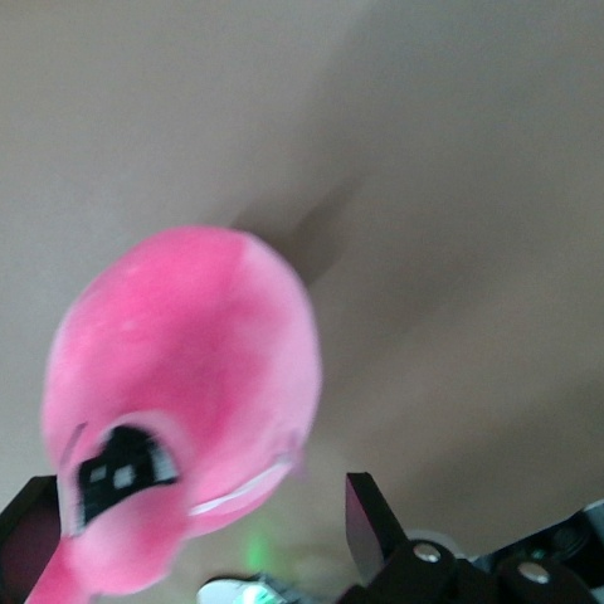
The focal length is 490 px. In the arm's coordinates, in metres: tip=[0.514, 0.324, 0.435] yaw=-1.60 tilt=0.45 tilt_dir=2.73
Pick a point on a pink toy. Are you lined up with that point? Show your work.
Pink toy: pixel (185, 365)
Going straight down, the gripper lands at: (289, 161)
Gap right in the image ≈ -0.034 m
Gap up in the image ≈ -0.031 m
Image right, in the arm's axes = (cos(yaw), sin(yaw)) = (cos(-1.60), sin(-1.60)) = (-0.029, -1.000)
Image up, in the arm's axes = (-sin(yaw), cos(yaw)) = (1.000, -0.029)
Move = gap right · image right + gap up · image up = -0.034 · (-0.029, -1.000) + (-0.031) · (1.000, -0.029) = (-0.030, 0.035) m
Goal = tip + move = (0.514, 0.324) + (-0.030, 0.035) = (0.484, 0.359) m
Length of the move = √((-0.030)² + 0.035²) = 0.046 m
Lined up (within 0.02 m)? 0.046 ≥ 0.02, so no
